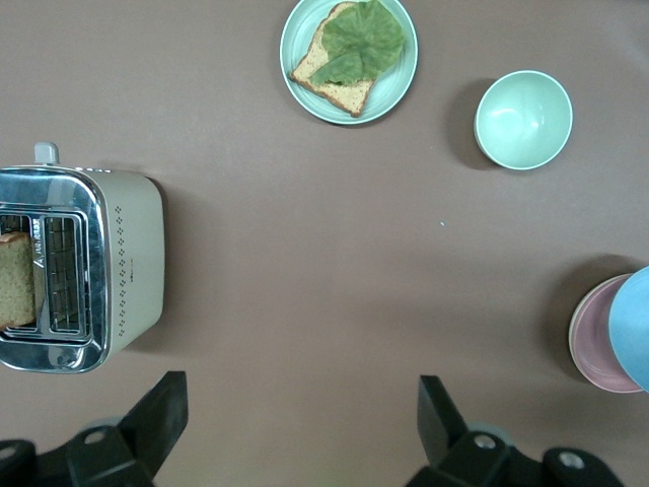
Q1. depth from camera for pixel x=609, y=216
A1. 621 mm.

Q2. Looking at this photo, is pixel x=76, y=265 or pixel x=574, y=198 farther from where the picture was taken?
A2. Pixel x=574, y=198.

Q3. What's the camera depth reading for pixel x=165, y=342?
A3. 656 mm.

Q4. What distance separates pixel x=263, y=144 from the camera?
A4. 611 mm.

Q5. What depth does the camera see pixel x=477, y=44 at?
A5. 588 mm.

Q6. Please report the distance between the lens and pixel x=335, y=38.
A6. 569 mm.

